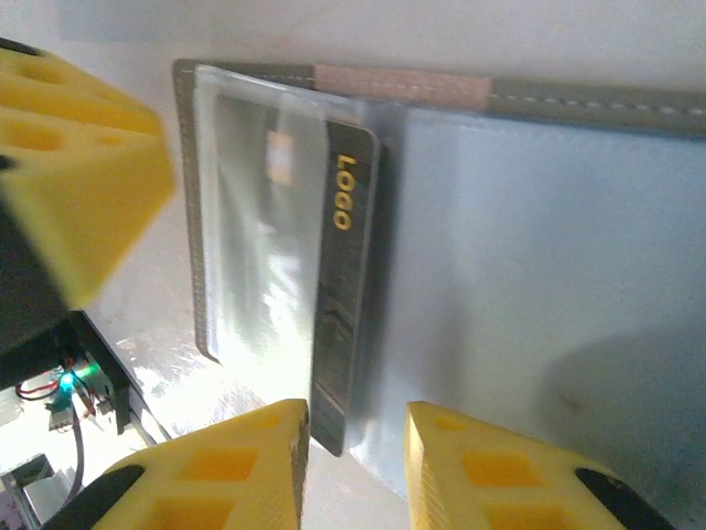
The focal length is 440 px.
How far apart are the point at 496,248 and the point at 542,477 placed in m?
0.040

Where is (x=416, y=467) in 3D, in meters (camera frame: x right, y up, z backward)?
(0.012, -0.037, -0.079)

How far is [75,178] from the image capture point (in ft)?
0.277

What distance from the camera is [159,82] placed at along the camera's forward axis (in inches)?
5.78

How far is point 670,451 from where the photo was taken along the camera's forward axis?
0.071m

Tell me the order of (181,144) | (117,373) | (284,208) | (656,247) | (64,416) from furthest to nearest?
(64,416) > (117,373) > (181,144) > (284,208) > (656,247)

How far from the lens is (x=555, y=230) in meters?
0.075

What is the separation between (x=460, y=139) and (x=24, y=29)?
0.817 feet

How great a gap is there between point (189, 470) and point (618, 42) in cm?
9.0

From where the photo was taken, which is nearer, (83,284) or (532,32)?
(532,32)

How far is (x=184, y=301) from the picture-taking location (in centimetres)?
18.7

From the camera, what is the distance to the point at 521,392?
0.088m

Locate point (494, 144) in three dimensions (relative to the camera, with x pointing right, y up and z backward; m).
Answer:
(0.026, 0.022, -0.077)

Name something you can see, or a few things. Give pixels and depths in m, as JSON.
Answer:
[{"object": "black credit card", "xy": [348, 287], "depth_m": 0.103}]

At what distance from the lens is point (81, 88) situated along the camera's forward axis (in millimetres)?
108

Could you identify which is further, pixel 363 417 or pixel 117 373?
pixel 117 373

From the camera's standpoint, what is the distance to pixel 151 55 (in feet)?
0.477
